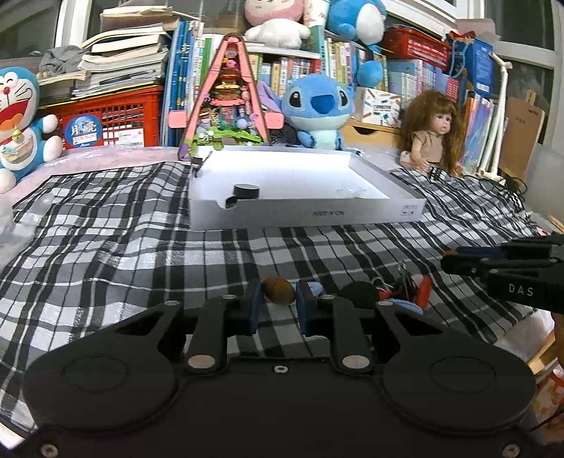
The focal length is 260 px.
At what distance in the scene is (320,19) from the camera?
534 mm

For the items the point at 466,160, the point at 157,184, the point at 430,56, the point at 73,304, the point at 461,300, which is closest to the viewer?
the point at 73,304

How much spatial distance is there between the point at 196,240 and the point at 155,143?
37.6cm

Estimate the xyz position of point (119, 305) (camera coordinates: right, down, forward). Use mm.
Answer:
(-113, 59, 154)

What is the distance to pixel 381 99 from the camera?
60.7 centimetres

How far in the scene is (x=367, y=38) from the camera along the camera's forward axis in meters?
0.57

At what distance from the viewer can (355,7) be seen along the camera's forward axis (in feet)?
1.63

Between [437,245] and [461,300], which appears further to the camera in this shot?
[437,245]

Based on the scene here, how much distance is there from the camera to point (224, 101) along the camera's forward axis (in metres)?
0.45

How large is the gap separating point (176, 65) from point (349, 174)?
1.400 ft

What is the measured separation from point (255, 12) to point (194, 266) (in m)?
0.68

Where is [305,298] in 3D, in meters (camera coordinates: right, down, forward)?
(0.011, 0.032, 0.107)

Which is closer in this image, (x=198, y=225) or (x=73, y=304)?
(x=73, y=304)

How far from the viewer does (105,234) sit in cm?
23.0

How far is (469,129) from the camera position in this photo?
0.65 meters

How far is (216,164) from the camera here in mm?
419

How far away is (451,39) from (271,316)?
1025mm

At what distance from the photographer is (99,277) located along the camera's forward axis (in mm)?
168

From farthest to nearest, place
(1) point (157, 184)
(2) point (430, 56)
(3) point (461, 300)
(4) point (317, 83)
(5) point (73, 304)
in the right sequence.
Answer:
(2) point (430, 56) → (4) point (317, 83) → (1) point (157, 184) → (3) point (461, 300) → (5) point (73, 304)

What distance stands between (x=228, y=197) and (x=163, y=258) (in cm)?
13.3

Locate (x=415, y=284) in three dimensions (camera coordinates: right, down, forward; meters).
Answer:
(0.121, 0.056, 0.209)

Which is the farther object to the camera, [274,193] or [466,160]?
[466,160]

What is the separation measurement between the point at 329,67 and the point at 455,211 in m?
0.47
